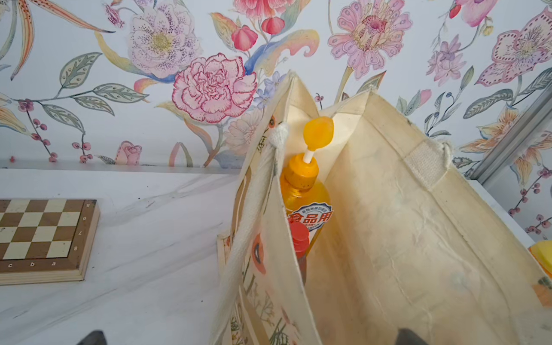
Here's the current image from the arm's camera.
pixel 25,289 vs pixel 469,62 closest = Pixel 25,289
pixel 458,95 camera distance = 693mm
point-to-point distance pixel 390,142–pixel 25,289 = 495mm
